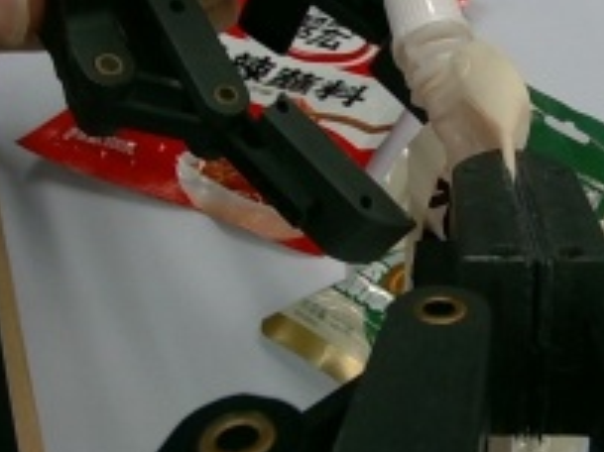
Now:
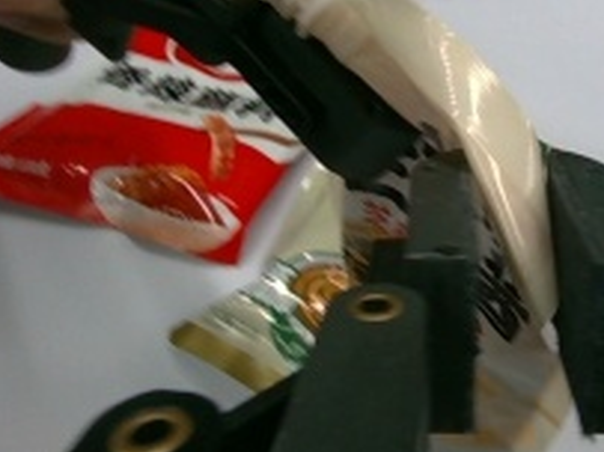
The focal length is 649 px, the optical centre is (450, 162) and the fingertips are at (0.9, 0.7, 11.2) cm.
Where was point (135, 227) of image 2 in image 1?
[220, 211]
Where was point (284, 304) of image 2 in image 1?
[377, 302]
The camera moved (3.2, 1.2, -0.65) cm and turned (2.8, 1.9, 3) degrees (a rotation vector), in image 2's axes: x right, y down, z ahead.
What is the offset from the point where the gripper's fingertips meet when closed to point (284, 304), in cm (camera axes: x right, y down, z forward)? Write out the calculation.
In image 1: (377, 302)
Lens distortion: small
With the camera's turn undone = (377, 302) rotated by (-2.8, -1.9, -3) degrees = (363, 340)
Parallax in x = 363 − 284 = 79 px
Pixels from centre = 363 − 450 = -87 px
Depth = (focal length × move right − pixels from centre × move ahead) ÷ parallax = (649 × 3.2 − (-87) × (-0.65)) ÷ 79 = (2076.8 − 56.55) ÷ 79 = 2020.25 ÷ 79 = 25.6 cm
Right of the camera = (x − centre x) × depth ÷ focal length = (284 − 450) × 25.6 ÷ 649 = -6.5 cm
Down from the camera = (y − centre y) × depth ÷ focal length = (304 − 162) × 25.6 ÷ 649 = 5.6 cm
From the fingertips = (right, down, depth) − fingertips = (-6.5, 5.6, 25.6) − (0.9, 0.7, 11.2) = (-7.4, 4.9, 14.4) cm
Would the fingertips close on that exact spot? no
